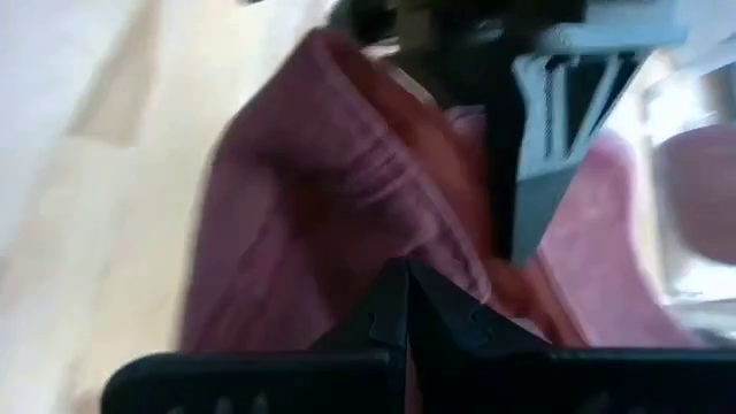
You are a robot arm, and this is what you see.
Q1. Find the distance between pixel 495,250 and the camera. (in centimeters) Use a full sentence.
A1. From the viewpoint of this photo, pixel 495,250 is 12.9 centimeters away.

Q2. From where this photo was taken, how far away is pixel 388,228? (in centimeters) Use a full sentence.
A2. In camera coordinates, pixel 388,228 has a depth of 11.7 centimeters.

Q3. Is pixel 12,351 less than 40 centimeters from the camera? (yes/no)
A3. yes

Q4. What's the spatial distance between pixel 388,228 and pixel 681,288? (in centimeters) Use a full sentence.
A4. The distance separating pixel 388,228 and pixel 681,288 is roughly 37.2 centimeters.

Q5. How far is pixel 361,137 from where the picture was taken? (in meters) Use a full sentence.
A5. The camera is separated from pixel 361,137 by 0.113 meters.

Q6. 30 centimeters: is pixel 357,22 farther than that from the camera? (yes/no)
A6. no

